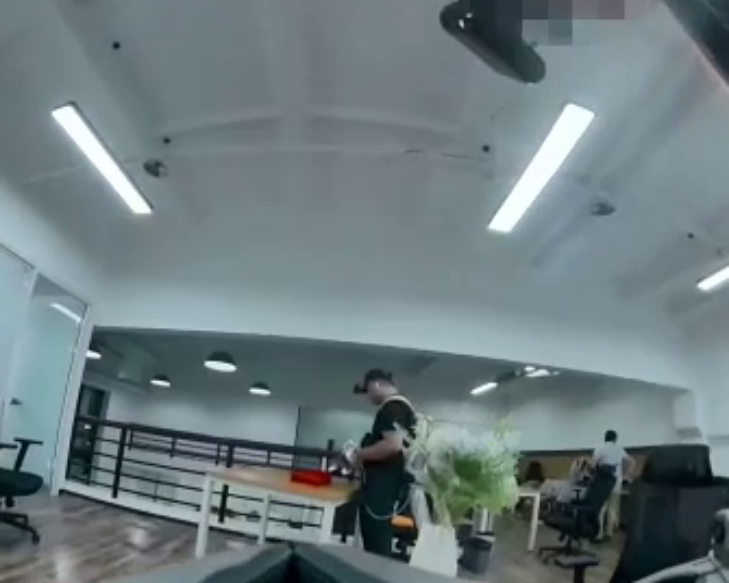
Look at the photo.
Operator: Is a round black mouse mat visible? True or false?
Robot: false
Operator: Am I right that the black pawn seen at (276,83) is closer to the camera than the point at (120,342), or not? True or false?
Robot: I can't answer that: there isn't a black pawn in the photo.
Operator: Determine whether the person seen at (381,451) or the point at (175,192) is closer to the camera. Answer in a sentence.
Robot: Depth-wise, of the person seen at (381,451) and the point at (175,192), the nearer is the person seen at (381,451).
